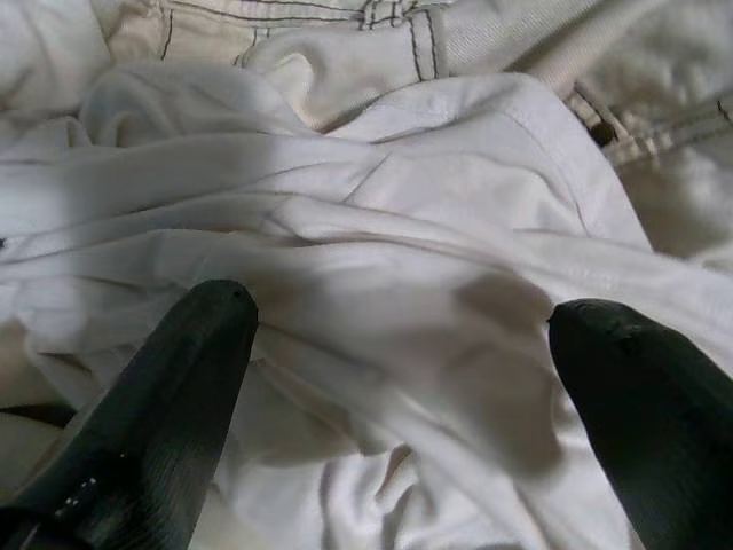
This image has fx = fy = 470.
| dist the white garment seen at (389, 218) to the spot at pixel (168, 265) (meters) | 0.05 |
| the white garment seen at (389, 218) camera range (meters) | 0.11 |
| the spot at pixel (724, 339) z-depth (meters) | 0.12 |
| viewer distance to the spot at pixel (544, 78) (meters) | 0.14 |
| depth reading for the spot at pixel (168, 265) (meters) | 0.11 |
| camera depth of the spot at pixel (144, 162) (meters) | 0.12 |
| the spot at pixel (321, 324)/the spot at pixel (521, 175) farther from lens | spot at pixel (521, 175) |
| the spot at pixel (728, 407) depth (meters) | 0.06 |
